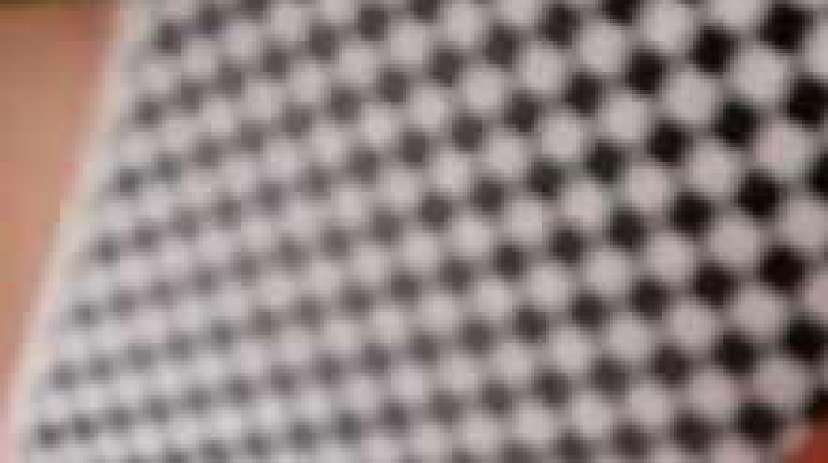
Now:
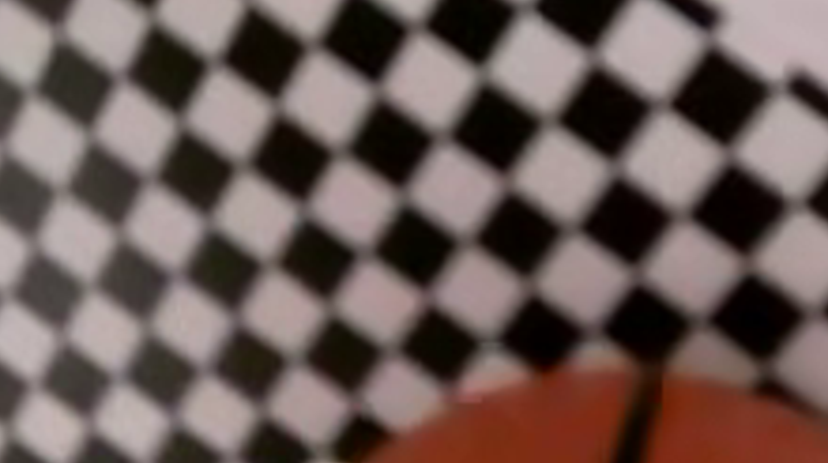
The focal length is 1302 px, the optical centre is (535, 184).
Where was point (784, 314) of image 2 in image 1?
out of view
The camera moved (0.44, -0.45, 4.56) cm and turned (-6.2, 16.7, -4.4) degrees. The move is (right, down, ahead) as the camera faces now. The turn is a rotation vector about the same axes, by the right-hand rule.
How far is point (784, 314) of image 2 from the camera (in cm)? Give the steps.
Same point in image 1: out of view, so can't triangulate
Depth ~ 10.7 cm
